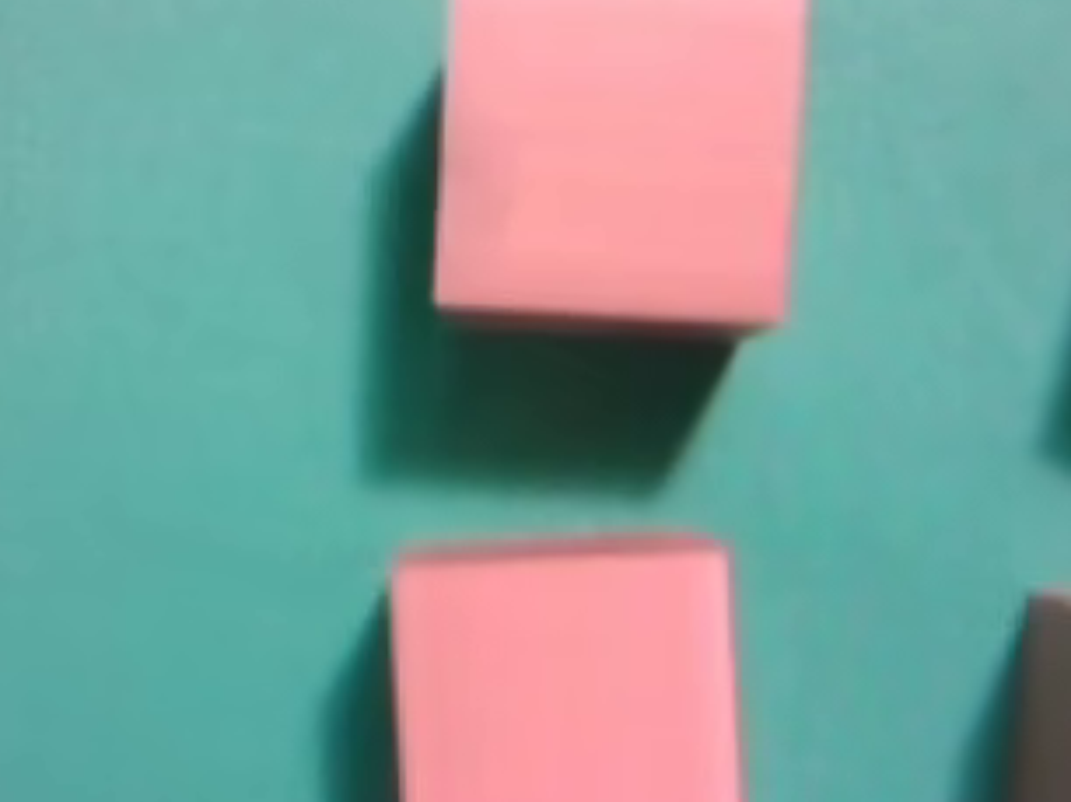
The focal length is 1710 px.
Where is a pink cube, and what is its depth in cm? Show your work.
Position in the image: (561, 670)
Edge pixels: (401, 738), (737, 717)
Size in pixels = sqrt((737 - 401)**2 + (738 - 717)**2) = 337 px
Real size ~ 2.9 cm
Distance from the camera = focal length * real size / size in pixels = 1710 * 2.9 / 337 = 14.7 cm
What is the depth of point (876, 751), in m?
0.18
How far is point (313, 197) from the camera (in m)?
0.17
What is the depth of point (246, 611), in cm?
17.6
